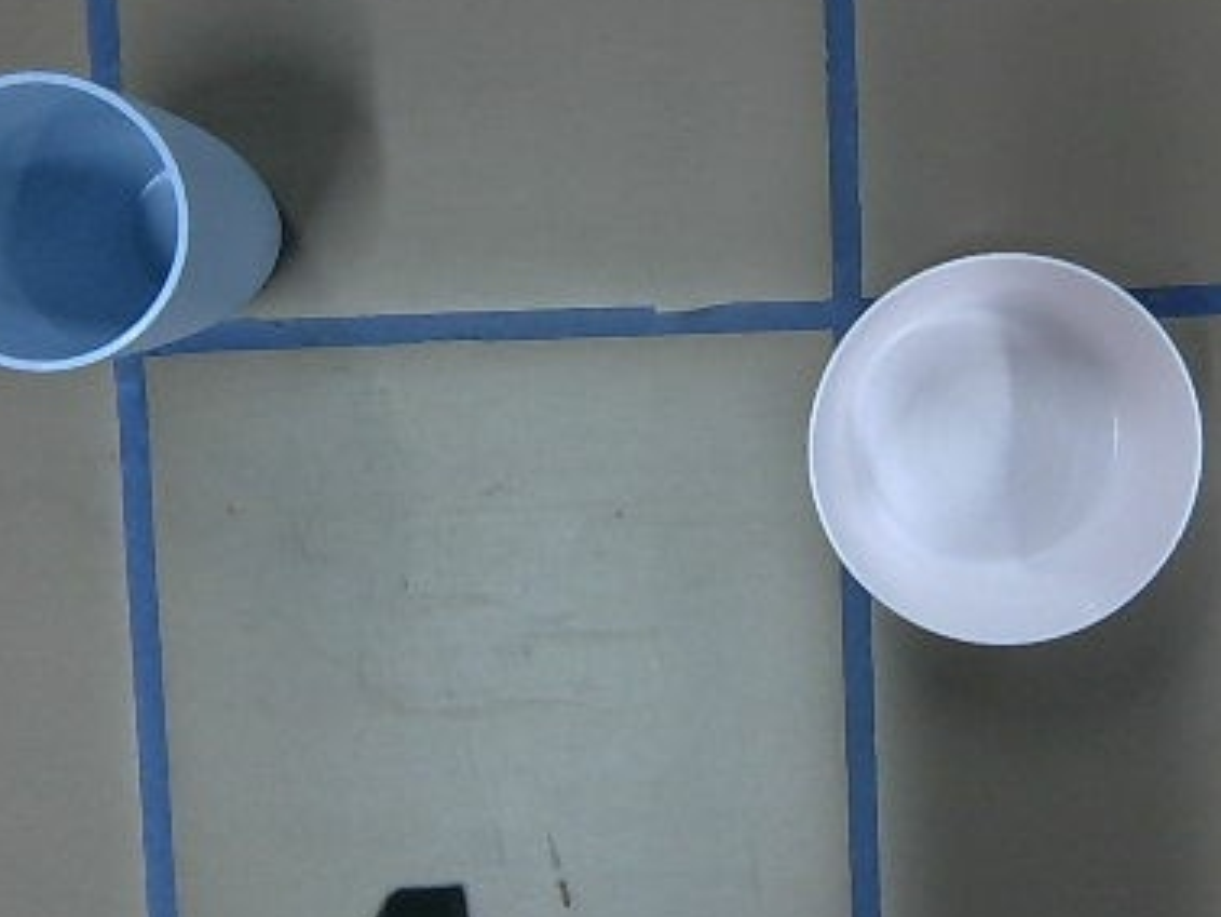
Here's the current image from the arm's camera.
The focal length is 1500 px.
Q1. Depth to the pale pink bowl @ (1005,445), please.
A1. Its depth is about 49.5 centimeters.

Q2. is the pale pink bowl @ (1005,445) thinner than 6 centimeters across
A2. no

